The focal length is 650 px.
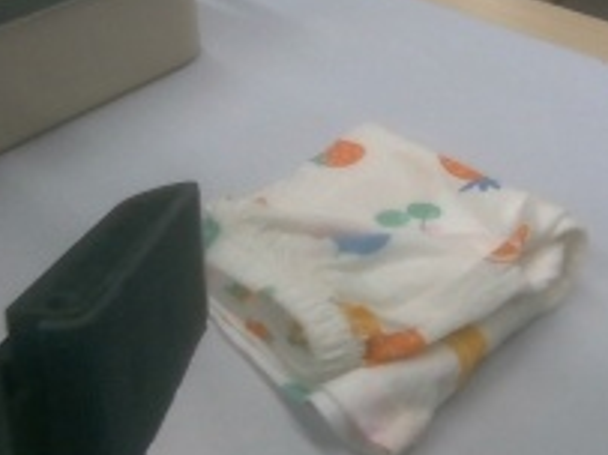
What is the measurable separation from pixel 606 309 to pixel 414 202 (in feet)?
0.325

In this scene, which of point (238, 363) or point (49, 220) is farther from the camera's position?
point (49, 220)

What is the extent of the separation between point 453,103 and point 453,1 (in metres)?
0.194

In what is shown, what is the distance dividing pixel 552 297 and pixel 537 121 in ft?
0.468

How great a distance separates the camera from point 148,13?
0.401 metres

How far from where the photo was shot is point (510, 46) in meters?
0.435

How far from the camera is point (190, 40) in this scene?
435 millimetres

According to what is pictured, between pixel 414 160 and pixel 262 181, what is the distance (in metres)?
0.081

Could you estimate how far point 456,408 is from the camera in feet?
0.797

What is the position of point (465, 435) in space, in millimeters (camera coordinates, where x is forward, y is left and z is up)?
(235, -58, -74)

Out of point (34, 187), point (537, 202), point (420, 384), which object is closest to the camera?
point (420, 384)

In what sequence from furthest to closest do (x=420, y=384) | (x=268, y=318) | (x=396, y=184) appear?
(x=396, y=184) > (x=268, y=318) > (x=420, y=384)

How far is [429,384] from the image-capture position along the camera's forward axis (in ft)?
0.760

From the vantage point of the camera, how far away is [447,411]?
0.796ft

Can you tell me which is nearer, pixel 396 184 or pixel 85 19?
pixel 396 184

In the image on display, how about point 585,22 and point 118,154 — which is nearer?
point 118,154

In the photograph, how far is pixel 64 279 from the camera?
0.074m

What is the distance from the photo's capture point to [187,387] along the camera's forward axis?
26.2 centimetres

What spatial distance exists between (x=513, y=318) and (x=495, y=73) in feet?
0.714

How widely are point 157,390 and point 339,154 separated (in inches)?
10.64

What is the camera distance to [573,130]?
0.360 m

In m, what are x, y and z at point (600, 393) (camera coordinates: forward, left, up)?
(0.241, -0.112, -0.063)

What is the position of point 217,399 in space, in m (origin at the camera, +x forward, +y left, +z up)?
(0.257, 0.032, -0.065)
